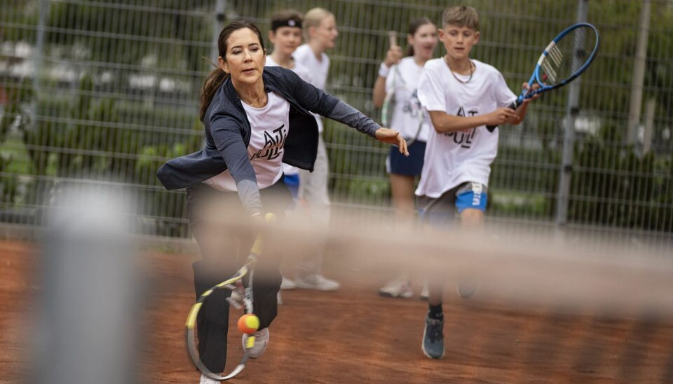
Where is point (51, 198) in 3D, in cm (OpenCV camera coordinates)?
(-254, 6, 1741)

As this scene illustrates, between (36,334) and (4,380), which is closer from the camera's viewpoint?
(36,334)

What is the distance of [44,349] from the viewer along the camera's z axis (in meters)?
3.21

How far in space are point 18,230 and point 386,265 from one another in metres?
12.6

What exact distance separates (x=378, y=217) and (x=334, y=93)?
123cm

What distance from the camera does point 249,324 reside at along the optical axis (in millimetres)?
6332

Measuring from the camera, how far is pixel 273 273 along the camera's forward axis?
8.82 m

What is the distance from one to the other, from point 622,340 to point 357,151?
5.94m

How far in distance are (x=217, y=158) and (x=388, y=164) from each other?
23.2ft

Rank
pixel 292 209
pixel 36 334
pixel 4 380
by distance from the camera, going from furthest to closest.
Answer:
pixel 292 209, pixel 4 380, pixel 36 334

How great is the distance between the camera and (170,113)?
17516 millimetres

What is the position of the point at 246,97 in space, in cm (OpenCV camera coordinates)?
(-40, -42, 863)

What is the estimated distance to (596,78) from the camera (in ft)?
57.2

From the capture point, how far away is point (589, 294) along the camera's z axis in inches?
194

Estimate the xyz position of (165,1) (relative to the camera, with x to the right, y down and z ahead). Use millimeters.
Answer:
(-1672, -1864, 19062)

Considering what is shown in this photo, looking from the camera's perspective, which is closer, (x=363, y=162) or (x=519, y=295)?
(x=519, y=295)

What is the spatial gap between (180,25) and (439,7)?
95.8 inches

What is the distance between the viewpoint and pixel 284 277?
1587 cm

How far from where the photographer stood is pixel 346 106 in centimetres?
900

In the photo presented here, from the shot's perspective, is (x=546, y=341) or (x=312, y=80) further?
(x=312, y=80)

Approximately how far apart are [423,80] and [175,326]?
209 centimetres

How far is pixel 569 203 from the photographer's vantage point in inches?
690

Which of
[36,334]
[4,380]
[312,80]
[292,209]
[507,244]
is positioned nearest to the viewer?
[36,334]
